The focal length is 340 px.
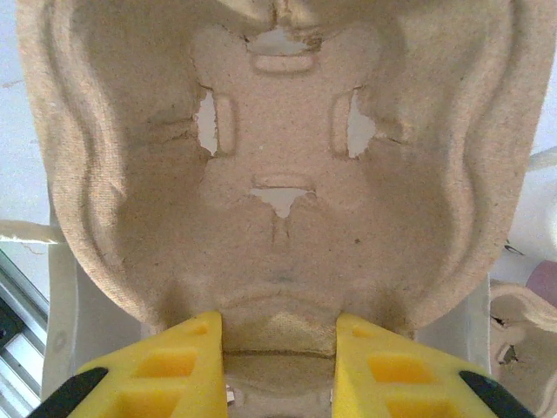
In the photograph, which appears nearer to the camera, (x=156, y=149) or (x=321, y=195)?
(x=156, y=149)

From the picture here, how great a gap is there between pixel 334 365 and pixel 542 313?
29.9 cm

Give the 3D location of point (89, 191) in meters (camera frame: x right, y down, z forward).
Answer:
(-0.042, -0.004, 0.076)

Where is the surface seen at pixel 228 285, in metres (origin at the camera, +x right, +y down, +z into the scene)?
(-0.013, 0.020, 0.090)

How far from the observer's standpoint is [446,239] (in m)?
0.082

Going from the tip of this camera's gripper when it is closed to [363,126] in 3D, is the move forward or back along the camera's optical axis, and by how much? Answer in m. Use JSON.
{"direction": "forward", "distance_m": 0.023}

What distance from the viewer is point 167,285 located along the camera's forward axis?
9.0 centimetres

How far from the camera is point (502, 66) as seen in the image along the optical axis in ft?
0.219

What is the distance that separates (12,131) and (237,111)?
36.5 cm

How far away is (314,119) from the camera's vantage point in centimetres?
11.4

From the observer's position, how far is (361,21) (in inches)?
3.80

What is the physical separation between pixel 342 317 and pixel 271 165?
2.19 inches

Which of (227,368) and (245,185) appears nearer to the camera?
(227,368)

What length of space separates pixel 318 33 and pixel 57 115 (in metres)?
0.073

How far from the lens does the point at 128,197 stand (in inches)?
3.17

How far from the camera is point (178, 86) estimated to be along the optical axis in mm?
96

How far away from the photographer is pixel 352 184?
0.371ft

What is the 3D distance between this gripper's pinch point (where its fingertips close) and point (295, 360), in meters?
0.008

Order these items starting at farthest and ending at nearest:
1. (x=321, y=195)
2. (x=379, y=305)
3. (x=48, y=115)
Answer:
(x=321, y=195)
(x=379, y=305)
(x=48, y=115)

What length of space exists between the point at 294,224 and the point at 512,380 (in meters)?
0.324

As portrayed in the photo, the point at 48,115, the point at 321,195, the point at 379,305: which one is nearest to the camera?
the point at 48,115

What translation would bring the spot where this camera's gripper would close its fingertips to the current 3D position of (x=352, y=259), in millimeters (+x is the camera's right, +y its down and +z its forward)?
(20, -19, 3)

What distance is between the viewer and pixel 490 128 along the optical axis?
7.0 centimetres

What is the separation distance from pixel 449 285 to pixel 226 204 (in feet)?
0.226

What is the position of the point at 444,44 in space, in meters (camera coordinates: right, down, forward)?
(0.038, -0.037, 0.077)

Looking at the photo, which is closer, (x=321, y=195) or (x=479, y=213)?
(x=479, y=213)

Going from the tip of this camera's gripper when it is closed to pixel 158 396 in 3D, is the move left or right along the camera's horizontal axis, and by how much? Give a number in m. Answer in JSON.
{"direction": "left", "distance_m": 0.022}
